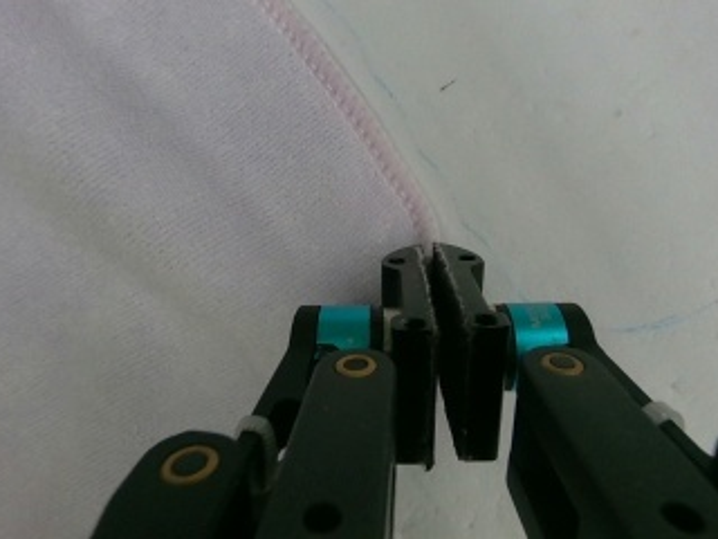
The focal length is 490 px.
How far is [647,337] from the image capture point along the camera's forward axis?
4.43 inches

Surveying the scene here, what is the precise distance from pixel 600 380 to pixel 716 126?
0.274 feet

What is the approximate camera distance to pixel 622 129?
0.111 m

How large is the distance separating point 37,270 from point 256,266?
0.050 m

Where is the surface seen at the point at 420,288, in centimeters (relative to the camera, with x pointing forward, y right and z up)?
(8.3, 1.1, -0.3)

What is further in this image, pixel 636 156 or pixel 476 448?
pixel 636 156

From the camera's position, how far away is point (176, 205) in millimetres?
112

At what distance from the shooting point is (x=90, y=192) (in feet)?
0.369

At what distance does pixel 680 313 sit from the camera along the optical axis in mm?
112

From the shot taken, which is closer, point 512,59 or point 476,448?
point 476,448

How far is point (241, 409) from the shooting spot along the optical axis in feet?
0.374

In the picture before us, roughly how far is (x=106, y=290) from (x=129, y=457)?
0.128 feet

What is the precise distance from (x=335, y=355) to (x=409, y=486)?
0.189 feet

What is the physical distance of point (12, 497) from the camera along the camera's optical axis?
0.115 m

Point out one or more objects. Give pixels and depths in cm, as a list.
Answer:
- towel (124, 225): 11.3 cm

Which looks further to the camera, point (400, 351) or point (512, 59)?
point (512, 59)

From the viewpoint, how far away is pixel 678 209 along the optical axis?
4.38 inches

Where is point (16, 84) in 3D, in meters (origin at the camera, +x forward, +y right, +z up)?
(0.112, -0.077, 0.042)
